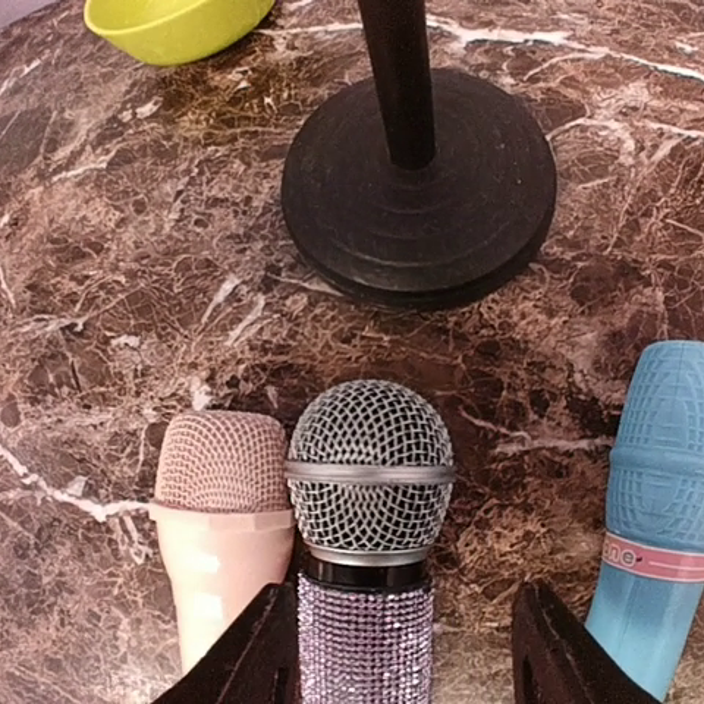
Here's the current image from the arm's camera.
Q: If this photo were flipped vertically, which side of the blue microphone @ (676,470) would the beige microphone @ (222,506) appear on, right or left?
a: left b: right
A: a
Q: Wiping the photo from its right edge toward its left edge, which gets reached sooner, the blue microphone @ (676,470) or the beige microphone @ (222,506)?
a: the blue microphone b: the beige microphone
A: a
